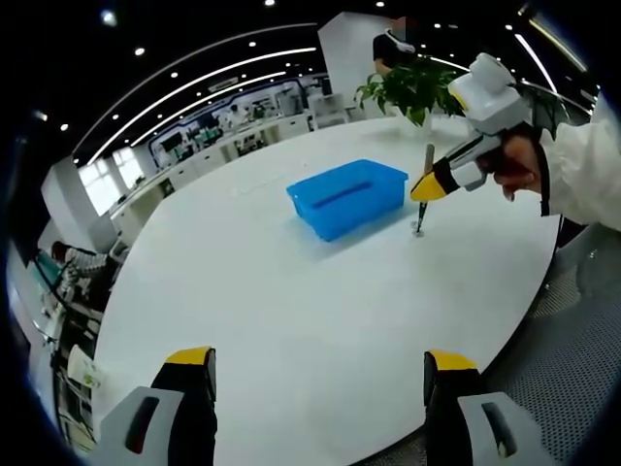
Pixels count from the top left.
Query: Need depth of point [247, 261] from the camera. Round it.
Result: Approx. 12 inches.
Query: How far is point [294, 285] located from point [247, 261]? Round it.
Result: Approx. 4 inches.
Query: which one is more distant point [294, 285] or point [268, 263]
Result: Point [268, 263].
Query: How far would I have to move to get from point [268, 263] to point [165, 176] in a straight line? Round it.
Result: Approx. 111 inches.
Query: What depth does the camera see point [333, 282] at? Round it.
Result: Approx. 9 inches.
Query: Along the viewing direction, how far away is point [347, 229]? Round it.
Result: Approx. 11 inches.
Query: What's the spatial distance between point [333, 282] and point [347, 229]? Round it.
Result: Approx. 3 inches.
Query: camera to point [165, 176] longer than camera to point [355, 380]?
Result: Yes.
